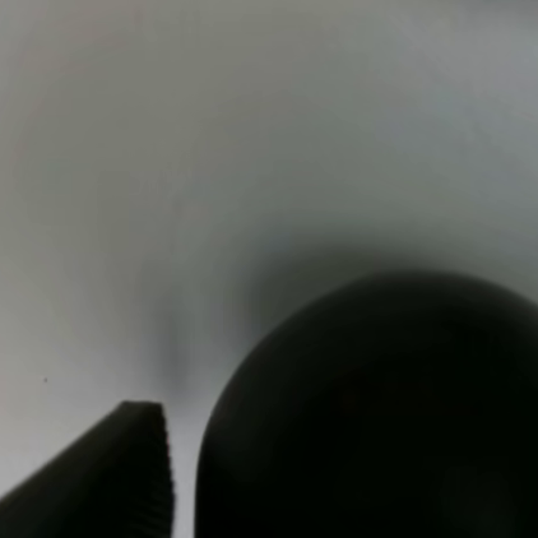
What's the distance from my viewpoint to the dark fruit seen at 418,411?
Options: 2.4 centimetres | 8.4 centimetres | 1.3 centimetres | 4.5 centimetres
8.4 centimetres
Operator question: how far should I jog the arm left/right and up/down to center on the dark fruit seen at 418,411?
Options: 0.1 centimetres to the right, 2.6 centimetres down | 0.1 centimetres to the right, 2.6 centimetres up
0.1 centimetres to the right, 2.6 centimetres up
